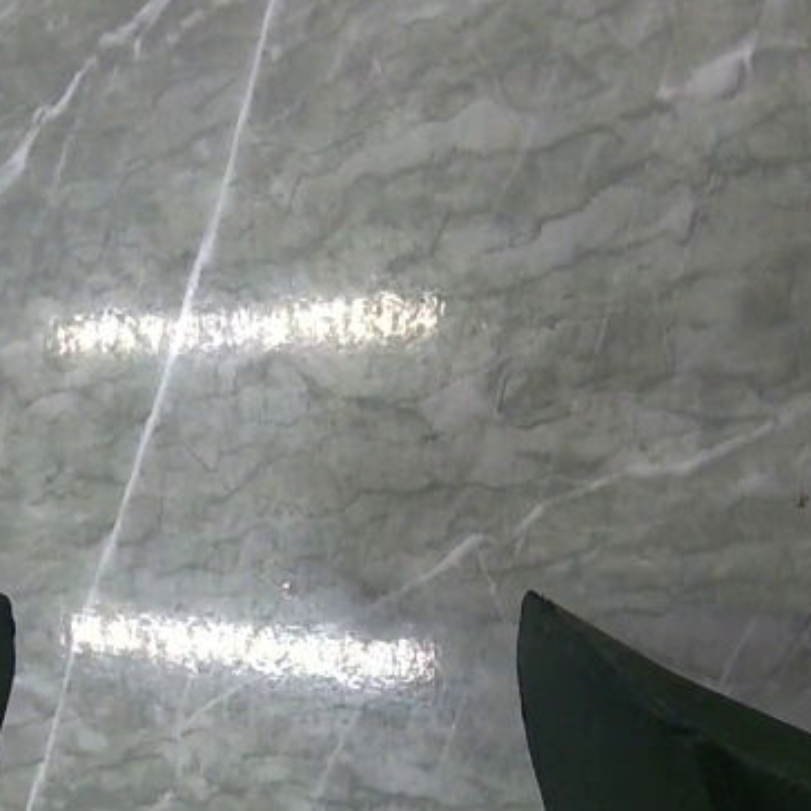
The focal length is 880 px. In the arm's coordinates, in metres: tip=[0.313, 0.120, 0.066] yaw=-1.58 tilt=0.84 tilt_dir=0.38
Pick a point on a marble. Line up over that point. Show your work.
Marble: pixel (257, 326)
Going straight down, the gripper lands at: (367, 566)
Error right in the picture ≈ -0.026 m
Error up in the picture ≈ 0.054 m
Picture right, in the arm's axes = (cos(yaw), sin(yaw)) = (cos(-1.58), sin(-1.58)) = (-0.009, -1.000)
Picture up, in the arm's axes = (-sin(yaw), cos(yaw)) = (1.000, -0.009)
Move = error right × picture right + error up × picture up = -0.026 × (-0.009, -1.000) + 0.054 × (1.000, -0.009) = (0.054, 0.026) m
Goal = tip + move = (0.313, 0.120) + (0.054, 0.026) = (0.367, 0.146) m
Distance to move = √(0.054² + 0.026²) = 0.060 m
Already lined up (within 0.02 m)? 0.060 ≥ 0.02, so no
